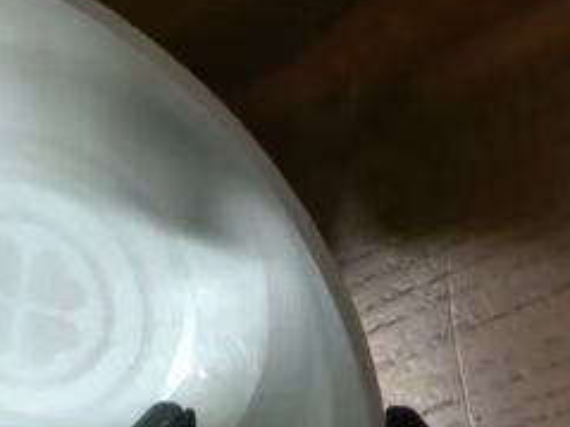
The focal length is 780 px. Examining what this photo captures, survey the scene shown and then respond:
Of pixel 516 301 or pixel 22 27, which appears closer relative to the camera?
pixel 22 27

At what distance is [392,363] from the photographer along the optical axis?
0.420ft

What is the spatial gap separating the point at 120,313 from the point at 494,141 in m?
0.06

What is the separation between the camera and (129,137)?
4.23 inches

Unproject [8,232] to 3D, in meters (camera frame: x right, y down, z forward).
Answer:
(-0.042, 0.003, 0.116)

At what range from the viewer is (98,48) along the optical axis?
102 mm

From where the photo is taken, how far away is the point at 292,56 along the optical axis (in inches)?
4.51

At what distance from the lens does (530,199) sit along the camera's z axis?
0.385 feet

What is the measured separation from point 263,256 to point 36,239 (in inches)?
1.37

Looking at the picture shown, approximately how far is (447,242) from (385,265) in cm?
1.0

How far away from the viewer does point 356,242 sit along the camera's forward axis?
0.402 ft

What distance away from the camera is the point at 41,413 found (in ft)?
0.41

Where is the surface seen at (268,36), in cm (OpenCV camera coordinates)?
(-0.2, -2.6, 11.4)

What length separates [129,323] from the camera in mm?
119

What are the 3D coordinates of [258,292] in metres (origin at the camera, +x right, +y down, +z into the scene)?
(-0.004, 0.011, 0.113)

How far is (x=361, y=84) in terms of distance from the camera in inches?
4.52

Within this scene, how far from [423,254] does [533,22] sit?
38 millimetres

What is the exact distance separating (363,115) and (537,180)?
0.091ft
